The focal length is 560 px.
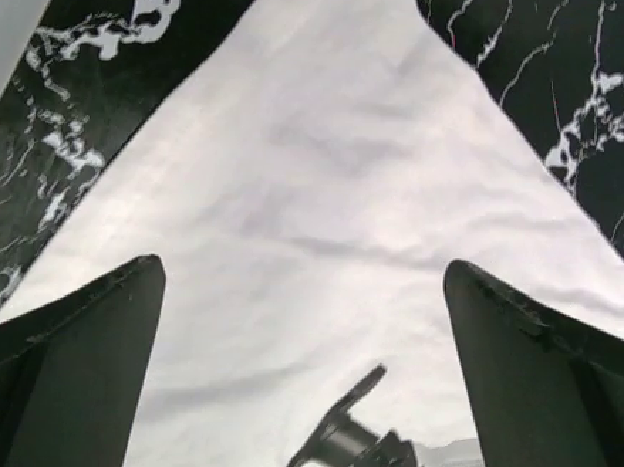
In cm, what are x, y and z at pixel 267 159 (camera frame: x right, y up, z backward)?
(-2.1, 3.5, -26.4)

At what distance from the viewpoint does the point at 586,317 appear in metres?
0.398

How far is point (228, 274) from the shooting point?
284 mm

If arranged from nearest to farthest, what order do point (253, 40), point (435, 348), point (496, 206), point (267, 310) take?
point (253, 40) < point (267, 310) < point (496, 206) < point (435, 348)

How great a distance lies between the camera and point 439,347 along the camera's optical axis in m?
0.361

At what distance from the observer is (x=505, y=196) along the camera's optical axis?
1.070 feet

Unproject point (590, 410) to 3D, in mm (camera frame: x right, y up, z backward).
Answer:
(37, -23, -74)

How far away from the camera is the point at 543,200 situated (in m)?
0.338

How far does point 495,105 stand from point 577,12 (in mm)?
67

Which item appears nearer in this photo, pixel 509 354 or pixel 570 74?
pixel 509 354

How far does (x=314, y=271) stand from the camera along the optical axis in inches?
11.87

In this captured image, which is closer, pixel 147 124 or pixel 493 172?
pixel 147 124

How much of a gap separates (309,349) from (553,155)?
7.26 inches

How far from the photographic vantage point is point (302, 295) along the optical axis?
30.5 cm

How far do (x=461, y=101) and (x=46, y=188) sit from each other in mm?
205

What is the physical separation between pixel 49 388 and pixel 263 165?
0.187 m

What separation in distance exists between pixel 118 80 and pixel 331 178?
11.1 centimetres

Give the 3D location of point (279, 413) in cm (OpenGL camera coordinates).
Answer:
(-2.0, -10.7, -33.7)

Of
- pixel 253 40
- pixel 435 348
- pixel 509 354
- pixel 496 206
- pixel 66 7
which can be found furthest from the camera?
pixel 435 348

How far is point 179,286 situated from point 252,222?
0.158 ft

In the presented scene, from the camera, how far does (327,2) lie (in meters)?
0.241

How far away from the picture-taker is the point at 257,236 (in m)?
0.280
